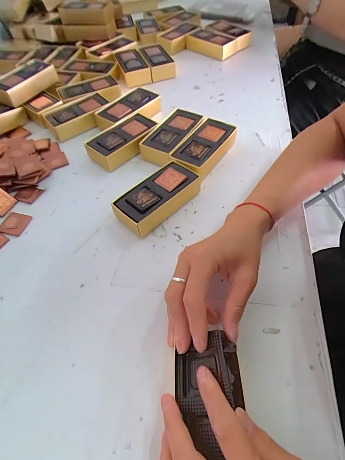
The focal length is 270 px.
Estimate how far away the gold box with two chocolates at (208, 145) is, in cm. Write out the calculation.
Edge pixels: (225, 123), (187, 167)
Real span ≈ 9.0 cm
Span in pixels = √((225 - 187)² + (167 - 123)²) = 58 px
Depth = focal length × real span / span in pixels = 270 × 9.0 / 58 = 41.9 cm
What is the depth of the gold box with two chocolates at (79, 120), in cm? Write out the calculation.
Edge pixels: (48, 129), (108, 101)
Real span ≈ 11.9 cm
Span in pixels = √((108 - 48)² + (129 - 101)²) = 66 px
Depth = focal length × real span / span in pixels = 270 × 11.9 / 66 = 48.7 cm
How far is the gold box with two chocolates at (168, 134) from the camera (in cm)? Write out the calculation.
Edge pixels: (189, 111), (147, 161)
Real span ≈ 10.7 cm
Span in pixels = √((189 - 147)² + (161 - 111)²) = 65 px
Depth = focal length × real span / span in pixels = 270 × 10.7 / 65 = 44.4 cm
